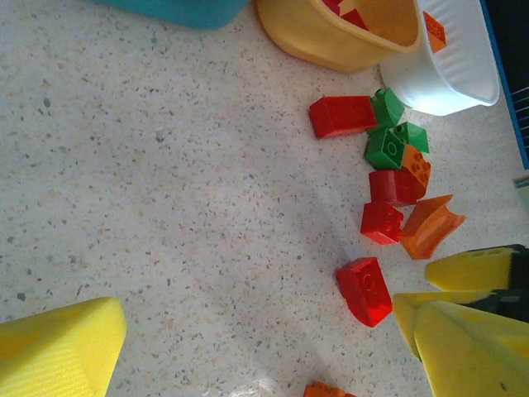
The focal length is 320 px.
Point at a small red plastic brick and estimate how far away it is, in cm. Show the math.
Location: (360, 279)
Edges: (353, 262), (375, 324)
Size in pixels = √((375 − 353)² + (324 − 262)²) = 66 px
Physical size ≈ 5.1 cm
Depth = focal length × physical size / size in pixels = 320 × 5.1 / 66 = 24.7 cm
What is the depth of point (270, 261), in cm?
24.0
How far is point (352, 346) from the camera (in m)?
0.266
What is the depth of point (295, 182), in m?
0.269
